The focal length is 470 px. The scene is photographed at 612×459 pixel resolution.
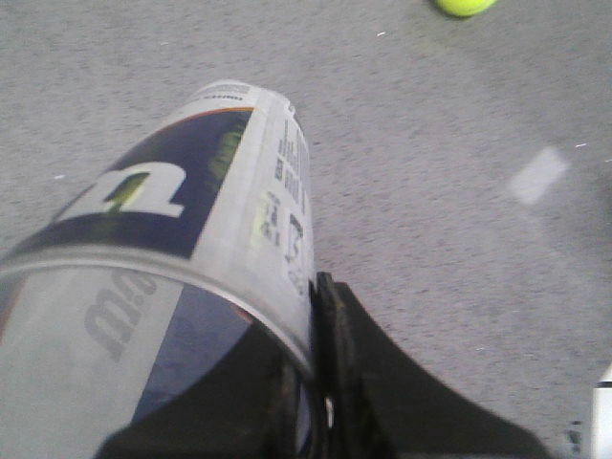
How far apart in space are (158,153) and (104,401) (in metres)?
0.067

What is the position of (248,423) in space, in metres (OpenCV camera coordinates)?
(-0.008, 0.028, 0.062)

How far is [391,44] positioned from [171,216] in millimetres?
385

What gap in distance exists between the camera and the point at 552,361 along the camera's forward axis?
0.375m

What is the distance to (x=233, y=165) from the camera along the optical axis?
126 millimetres

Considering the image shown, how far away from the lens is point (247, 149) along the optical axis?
139 millimetres

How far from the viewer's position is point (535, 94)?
0.458 metres

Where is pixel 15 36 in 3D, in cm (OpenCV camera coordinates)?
(-21.8, -12.9, 35.4)

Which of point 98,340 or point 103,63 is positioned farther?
point 103,63

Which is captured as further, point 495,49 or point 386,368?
point 495,49

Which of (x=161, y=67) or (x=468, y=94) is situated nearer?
(x=161, y=67)

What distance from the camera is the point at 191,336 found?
0.457 feet

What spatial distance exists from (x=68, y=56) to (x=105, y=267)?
33.7cm

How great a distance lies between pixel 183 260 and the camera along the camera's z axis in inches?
3.36

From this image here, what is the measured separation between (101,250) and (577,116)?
1.614 ft

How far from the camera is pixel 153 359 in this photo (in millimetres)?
137

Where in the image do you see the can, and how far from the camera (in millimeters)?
(182, 240), 91 millimeters

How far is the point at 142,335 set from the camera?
0.140m
